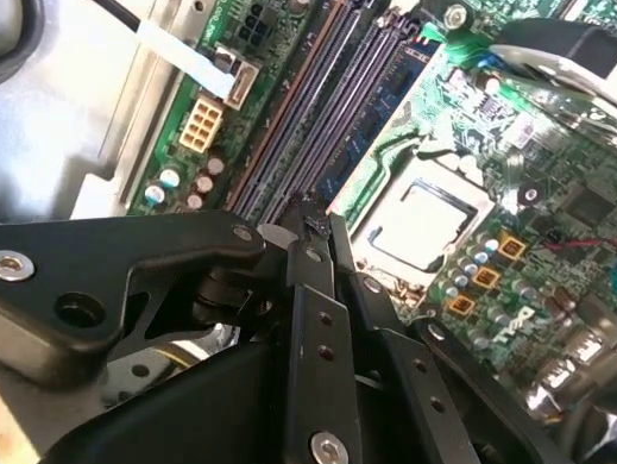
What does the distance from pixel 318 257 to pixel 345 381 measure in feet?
0.170

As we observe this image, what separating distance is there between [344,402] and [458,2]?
0.160 m

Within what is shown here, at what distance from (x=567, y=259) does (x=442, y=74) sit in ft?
0.380

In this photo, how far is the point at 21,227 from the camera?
77mm

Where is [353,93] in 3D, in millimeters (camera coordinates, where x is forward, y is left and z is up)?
(184, -17, 53)

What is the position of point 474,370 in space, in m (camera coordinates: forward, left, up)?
(0.108, -0.038, -0.032)

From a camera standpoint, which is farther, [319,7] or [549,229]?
[549,229]

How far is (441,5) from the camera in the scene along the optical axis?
17.7 centimetres

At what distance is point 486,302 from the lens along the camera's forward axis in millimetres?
242

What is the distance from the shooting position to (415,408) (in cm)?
7.9

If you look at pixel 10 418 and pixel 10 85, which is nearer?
pixel 10 418

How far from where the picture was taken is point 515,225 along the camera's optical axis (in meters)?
0.222

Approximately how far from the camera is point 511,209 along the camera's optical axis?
8.59 inches

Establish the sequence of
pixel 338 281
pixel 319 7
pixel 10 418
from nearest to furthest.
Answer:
pixel 10 418 → pixel 338 281 → pixel 319 7

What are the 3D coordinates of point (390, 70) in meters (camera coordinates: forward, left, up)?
(0.179, -0.031, 0.060)

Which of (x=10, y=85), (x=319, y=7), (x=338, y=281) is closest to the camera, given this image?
(x=338, y=281)

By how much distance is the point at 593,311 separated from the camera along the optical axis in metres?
0.245

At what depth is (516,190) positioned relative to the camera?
8.44 inches

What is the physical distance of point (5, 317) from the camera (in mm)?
61

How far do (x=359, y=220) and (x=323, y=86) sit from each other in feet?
0.202

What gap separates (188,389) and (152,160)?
0.470 feet

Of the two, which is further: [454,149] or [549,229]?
[549,229]

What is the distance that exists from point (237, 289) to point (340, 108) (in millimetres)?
101
